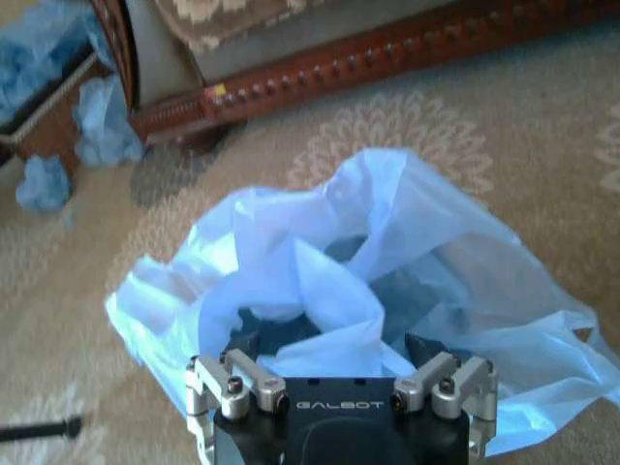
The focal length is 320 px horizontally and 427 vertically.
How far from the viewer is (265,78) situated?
0.738 metres

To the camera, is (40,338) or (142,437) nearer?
(142,437)

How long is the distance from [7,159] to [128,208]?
3.553 feet

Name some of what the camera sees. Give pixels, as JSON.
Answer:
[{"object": "dark bin", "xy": [407, 292]}, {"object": "garbage bag", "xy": [387, 252]}]

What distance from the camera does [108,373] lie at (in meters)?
0.673

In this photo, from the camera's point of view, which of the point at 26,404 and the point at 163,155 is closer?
the point at 26,404

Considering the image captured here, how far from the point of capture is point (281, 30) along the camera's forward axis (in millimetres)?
668

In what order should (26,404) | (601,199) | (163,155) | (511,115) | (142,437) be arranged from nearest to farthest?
(601,199)
(142,437)
(511,115)
(26,404)
(163,155)

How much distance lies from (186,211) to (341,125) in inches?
17.68

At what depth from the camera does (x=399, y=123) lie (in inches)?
28.90

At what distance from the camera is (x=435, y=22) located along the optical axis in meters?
0.614

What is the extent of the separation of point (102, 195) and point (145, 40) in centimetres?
51.3

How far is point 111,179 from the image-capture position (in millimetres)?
1075

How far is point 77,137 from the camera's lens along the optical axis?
119.6 centimetres

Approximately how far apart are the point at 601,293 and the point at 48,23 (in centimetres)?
166.7

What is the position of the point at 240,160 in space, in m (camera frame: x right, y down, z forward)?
(-0.202, -0.165, 0.881)

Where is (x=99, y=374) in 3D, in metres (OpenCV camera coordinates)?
(-0.465, 0.221, 0.680)

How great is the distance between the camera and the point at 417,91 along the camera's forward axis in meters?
0.760
